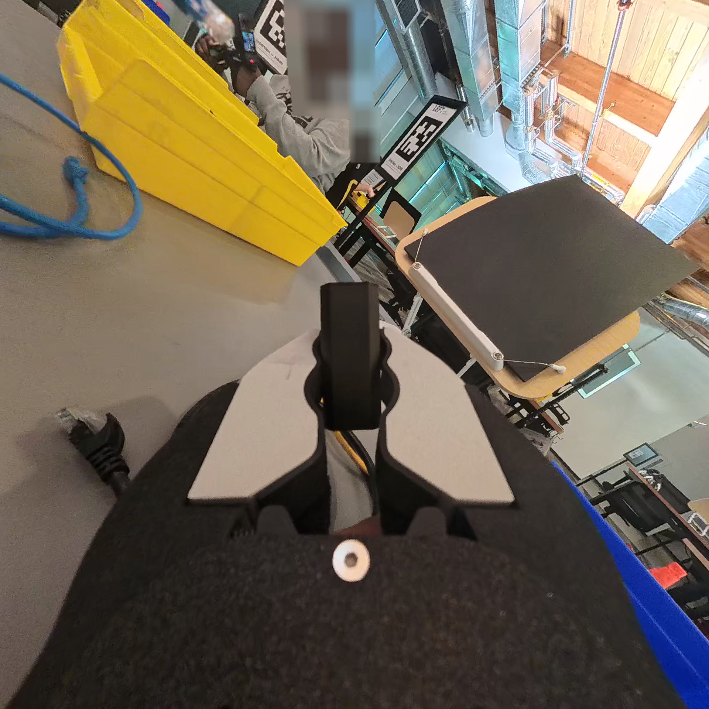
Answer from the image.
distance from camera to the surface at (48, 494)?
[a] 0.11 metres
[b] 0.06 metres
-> a
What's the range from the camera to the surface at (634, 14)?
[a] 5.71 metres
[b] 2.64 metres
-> b
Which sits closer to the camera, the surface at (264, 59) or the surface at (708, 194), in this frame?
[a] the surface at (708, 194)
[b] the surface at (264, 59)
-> b
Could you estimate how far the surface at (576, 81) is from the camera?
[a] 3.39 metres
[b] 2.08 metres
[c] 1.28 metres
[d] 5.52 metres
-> a
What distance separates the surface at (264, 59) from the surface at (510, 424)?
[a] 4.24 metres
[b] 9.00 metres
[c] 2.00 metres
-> c
